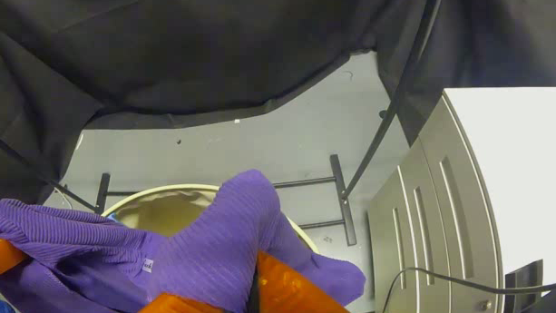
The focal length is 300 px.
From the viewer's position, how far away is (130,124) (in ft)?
3.623

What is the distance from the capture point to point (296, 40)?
101.2 cm

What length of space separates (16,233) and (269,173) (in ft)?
2.784

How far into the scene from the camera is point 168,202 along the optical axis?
47.6 cm

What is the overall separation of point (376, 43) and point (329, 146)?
64.4cm

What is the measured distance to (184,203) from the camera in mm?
485

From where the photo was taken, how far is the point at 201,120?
3.640 feet

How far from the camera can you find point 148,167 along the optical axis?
1.000m

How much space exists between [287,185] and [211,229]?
840mm

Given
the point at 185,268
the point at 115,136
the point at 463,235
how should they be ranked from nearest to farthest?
the point at 185,268, the point at 463,235, the point at 115,136

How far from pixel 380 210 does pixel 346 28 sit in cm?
83.3

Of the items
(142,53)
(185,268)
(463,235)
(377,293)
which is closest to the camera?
(185,268)

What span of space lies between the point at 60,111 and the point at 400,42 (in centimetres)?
151.7

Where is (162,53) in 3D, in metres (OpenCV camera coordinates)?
(-0.414, -0.417, 0.937)

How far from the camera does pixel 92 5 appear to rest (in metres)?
0.714

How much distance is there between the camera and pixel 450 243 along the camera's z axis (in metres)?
0.388

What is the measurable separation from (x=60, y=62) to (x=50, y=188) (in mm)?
597

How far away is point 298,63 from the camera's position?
3.606ft

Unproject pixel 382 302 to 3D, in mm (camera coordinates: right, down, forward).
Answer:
(287, 446, 649)

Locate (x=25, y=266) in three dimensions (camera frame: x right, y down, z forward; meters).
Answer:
(-0.194, 0.113, 0.151)

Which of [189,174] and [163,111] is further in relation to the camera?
[163,111]

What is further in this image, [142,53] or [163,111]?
[163,111]

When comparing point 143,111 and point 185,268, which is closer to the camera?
point 185,268
